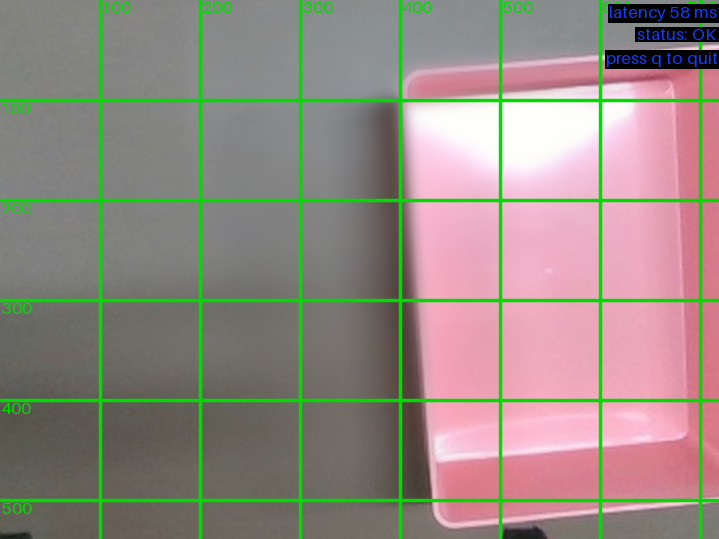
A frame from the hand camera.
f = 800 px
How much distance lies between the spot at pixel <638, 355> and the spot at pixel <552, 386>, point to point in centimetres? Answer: Approximately 7.5 centimeters
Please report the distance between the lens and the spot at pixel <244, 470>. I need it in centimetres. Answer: Approximately 65.9 centimeters
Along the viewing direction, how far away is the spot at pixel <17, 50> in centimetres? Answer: Approximately 60.4 centimeters
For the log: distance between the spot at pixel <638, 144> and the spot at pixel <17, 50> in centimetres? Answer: Approximately 49.8 centimeters
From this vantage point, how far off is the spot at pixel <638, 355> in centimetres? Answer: Approximately 66.6 centimeters
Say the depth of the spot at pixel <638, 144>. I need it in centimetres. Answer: Approximately 64.3 centimeters
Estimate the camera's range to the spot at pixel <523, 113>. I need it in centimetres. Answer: Approximately 63.4 centimeters
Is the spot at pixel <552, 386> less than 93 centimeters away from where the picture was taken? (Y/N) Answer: Y
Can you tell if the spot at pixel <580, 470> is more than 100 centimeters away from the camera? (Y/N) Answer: N
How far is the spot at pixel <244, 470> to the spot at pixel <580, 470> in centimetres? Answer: Approximately 27.1 centimeters
